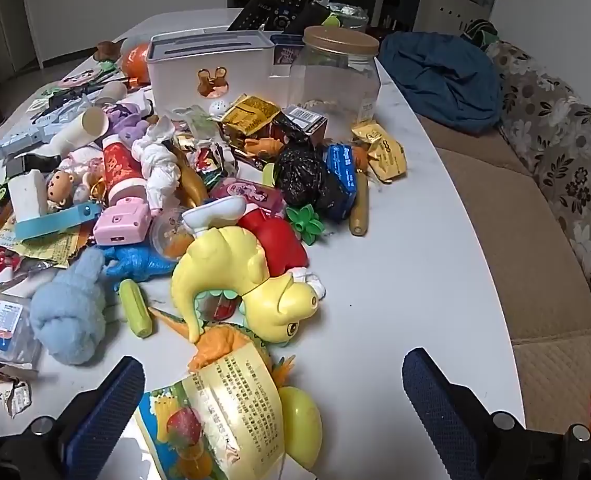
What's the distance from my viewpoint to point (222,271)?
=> 210 mm
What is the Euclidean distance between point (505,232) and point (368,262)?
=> 883 mm
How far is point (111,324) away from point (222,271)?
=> 117 mm
